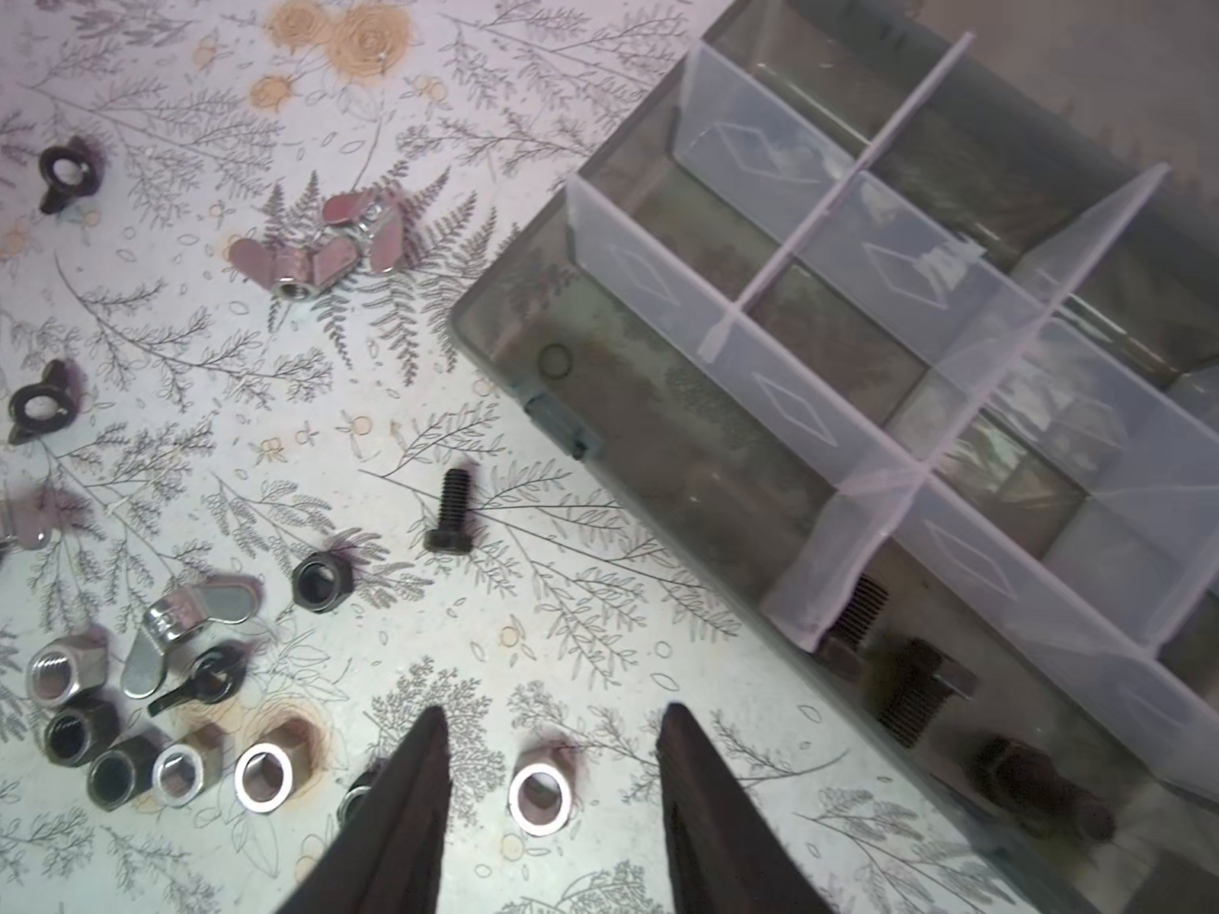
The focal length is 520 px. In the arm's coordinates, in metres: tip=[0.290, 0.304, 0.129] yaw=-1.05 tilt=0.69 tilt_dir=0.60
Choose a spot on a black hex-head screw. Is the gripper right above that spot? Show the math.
Black hex-head screw: at (936, 677)
Going straight down, the gripper lands at: (568, 645)
Error right in the image ≈ 0.127 m
Error up in the image ≈ -0.006 m
Image right, in the arm's axes = (cos(yaw), sin(yaw)) = (cos(-1.05), sin(-1.05)) = (0.498, -0.867)
Image up, in the arm's axes = (-sin(yaw), cos(yaw)) = (0.867, 0.498)
Move = error right · image right + error up · image up = 0.127 · (0.498, -0.867) + (-0.006) · (0.867, 0.498) = (0.058, -0.113) m
Target = tip + move = (0.290, 0.304) + (0.058, -0.113) = (0.348, 0.191) m
Length of the move = √(0.058² + (-0.113)²) = 0.127 m
Lined up (within 0.02 m)? 0.127 ≥ 0.02, so no
